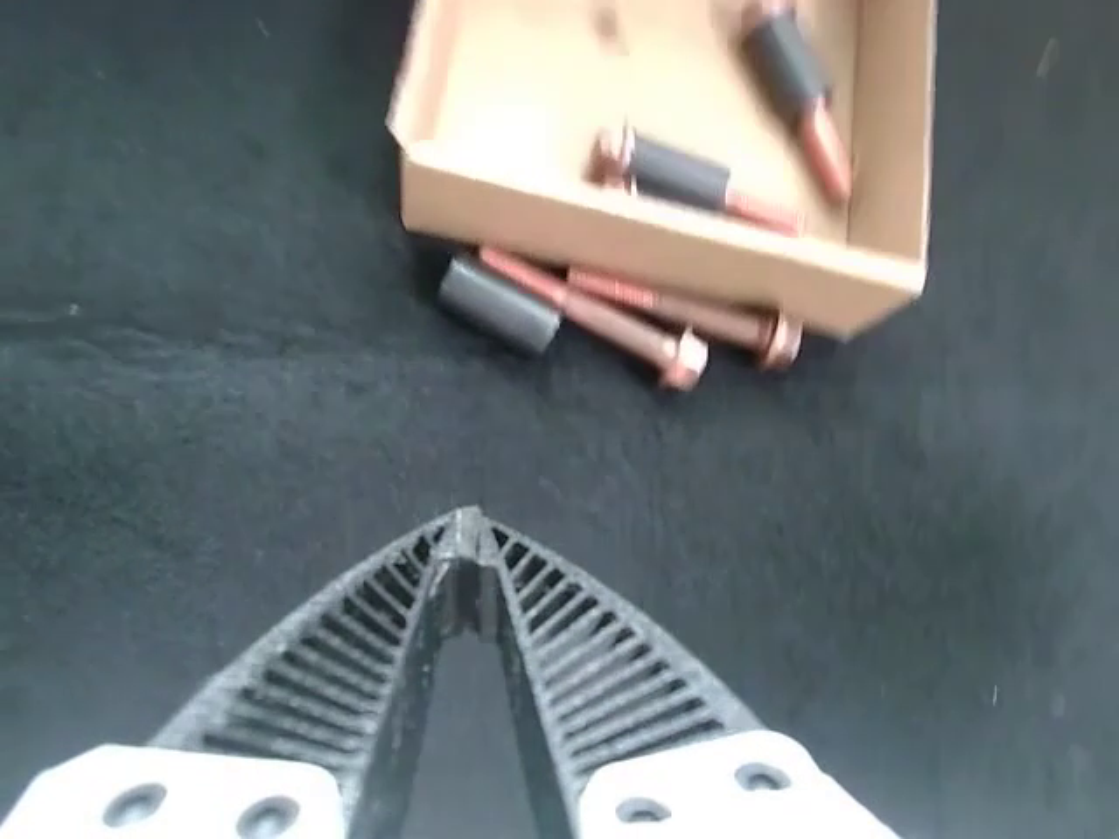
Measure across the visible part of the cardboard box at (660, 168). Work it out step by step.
Actual size ~ 14.8 cm
Opposite edges: (403, 168), (929, 168)
Size in pixels = 929 - 403 = 526 px
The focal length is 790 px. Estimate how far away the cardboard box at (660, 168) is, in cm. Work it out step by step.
Distance from the camera = focal length * actual size / size in pixels = 790 * 14.8 / 526 = 22.2 cm
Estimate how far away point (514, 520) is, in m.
0.215
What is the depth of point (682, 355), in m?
0.228
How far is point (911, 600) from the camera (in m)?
0.234
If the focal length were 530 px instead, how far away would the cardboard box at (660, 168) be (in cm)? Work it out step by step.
Distance from the camera = focal length * actual size / size in pixels = 530 * 14.8 / 526 = 14.9 cm
